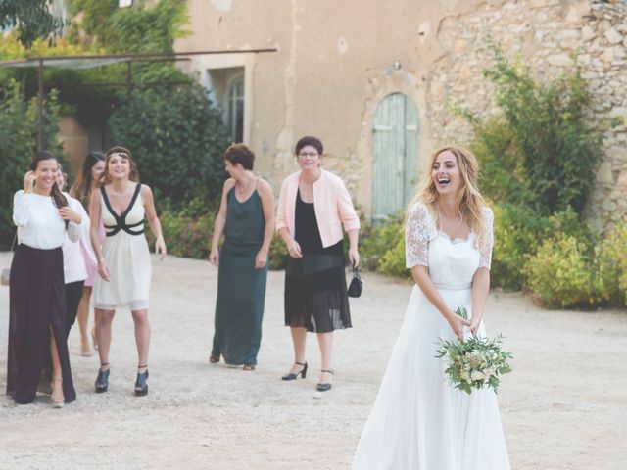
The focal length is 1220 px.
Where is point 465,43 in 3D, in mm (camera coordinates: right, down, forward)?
(1784, -2243, 14312)

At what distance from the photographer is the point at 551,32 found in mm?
13281

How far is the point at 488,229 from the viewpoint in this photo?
17.6ft

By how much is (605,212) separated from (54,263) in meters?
7.13

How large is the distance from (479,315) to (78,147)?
1469 centimetres

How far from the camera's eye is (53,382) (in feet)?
24.5

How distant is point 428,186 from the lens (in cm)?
539

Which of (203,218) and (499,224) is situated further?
(203,218)

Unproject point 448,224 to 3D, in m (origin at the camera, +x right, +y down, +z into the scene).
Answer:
(0.59, -0.05, 5.36)

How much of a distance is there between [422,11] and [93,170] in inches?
264

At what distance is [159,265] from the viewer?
15484mm

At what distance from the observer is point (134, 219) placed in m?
7.93

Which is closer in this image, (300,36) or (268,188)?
(268,188)

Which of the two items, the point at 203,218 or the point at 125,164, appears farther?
the point at 203,218

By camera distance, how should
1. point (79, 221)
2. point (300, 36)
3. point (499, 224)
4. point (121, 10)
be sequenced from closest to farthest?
point (79, 221) → point (499, 224) → point (300, 36) → point (121, 10)

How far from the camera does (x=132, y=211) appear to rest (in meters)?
7.90

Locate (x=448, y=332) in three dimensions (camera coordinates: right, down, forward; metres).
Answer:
(0.58, 0.42, 5.28)

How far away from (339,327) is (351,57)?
8.15 meters

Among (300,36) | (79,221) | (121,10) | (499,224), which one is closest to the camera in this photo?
(79,221)

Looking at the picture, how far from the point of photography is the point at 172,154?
17.7m

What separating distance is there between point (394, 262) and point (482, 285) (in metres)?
8.70

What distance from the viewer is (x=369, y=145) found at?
15.6 m

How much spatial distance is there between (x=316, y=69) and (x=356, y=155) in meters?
1.41
